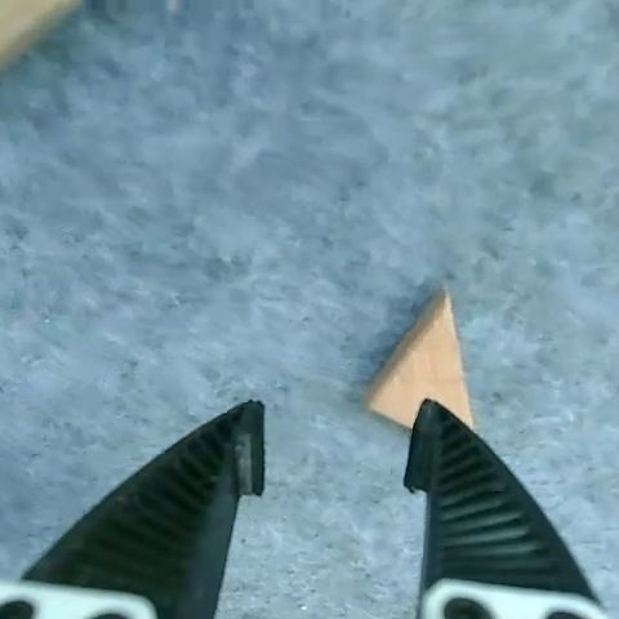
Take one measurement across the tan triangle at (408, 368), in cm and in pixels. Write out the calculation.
True size ≈ 2.1 cm
Opposite edges: (377, 374), (460, 359)
Size in pixels = √((460 - 377)² + (374 - 359)²) = 84 px
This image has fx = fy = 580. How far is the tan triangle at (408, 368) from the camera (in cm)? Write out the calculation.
Distance from the camera = focal length × true size / size in pixels = 580 × 2.1 / 84 = 14.5 cm
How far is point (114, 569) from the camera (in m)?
0.080
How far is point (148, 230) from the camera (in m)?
0.137
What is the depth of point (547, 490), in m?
0.163
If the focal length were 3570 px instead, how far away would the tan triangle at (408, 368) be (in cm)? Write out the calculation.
Distance from the camera = focal length × true size / size in pixels = 3570 × 2.1 / 84 = 89.2 cm
